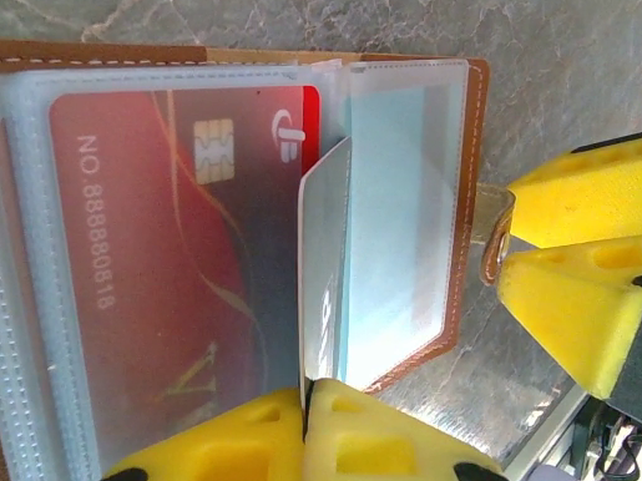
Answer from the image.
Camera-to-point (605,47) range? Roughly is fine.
Maybe 23 cm.
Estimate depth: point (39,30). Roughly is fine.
Around 8 cm.
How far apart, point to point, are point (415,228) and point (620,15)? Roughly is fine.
Around 18 cm.
